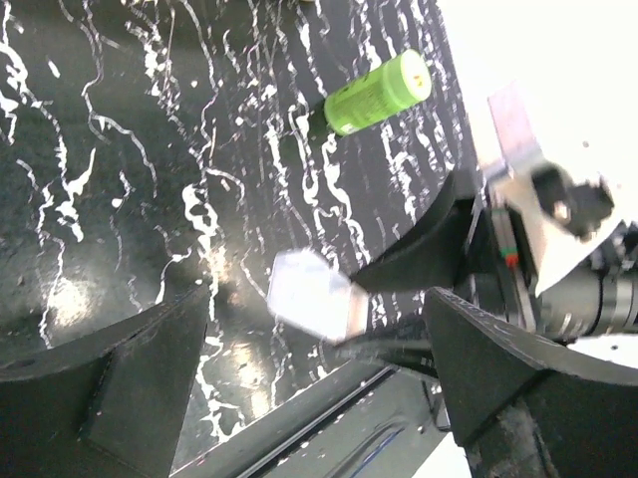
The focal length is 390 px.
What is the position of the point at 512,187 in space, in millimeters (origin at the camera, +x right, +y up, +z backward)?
(69, 20, -138)

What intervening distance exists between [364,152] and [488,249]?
1.013 feet

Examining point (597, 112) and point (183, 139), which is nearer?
point (183, 139)

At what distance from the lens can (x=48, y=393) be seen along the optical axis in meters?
0.061

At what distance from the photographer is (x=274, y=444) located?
33.5 centimetres

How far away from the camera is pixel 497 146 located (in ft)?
0.437

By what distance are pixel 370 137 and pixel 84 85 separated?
1.042ft

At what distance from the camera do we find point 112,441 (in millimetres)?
80

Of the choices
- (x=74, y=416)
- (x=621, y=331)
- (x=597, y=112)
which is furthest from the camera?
(x=597, y=112)

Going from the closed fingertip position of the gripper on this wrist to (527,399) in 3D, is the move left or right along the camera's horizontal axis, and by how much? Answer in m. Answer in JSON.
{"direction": "right", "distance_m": 0.042}

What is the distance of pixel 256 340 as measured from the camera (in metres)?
0.333

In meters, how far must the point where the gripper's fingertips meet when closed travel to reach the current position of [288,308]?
0.067

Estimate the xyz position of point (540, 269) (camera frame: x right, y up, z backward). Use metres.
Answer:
(0.091, -0.011, -0.160)

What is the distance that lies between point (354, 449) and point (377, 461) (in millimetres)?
39

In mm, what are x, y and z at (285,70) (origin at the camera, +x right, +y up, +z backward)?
(-36, 180, -402)

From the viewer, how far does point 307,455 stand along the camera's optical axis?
351mm

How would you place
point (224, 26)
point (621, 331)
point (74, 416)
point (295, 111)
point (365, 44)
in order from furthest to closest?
point (365, 44) > point (295, 111) > point (224, 26) > point (621, 331) > point (74, 416)

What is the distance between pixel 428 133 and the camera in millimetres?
592

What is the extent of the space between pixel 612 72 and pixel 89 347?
0.775m

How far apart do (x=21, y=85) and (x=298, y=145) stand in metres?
0.229

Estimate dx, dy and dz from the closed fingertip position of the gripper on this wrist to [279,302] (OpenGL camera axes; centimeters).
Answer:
(-2.0, -1.3, -6.3)

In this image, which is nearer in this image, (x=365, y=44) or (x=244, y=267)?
(x=244, y=267)

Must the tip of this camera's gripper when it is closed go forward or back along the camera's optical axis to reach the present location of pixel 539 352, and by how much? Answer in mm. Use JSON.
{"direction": "back", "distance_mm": 66}

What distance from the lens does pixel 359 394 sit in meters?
0.412

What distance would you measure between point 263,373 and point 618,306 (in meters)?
0.256

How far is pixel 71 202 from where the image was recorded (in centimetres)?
25.1

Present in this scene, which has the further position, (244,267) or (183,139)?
(244,267)
